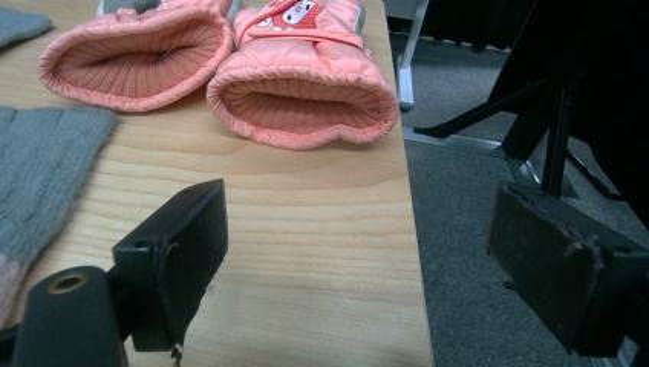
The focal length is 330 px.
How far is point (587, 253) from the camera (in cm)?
6.2
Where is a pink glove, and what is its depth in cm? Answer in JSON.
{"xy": [300, 95], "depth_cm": 17.2}
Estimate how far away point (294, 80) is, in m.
0.164
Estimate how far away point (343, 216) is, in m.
0.161
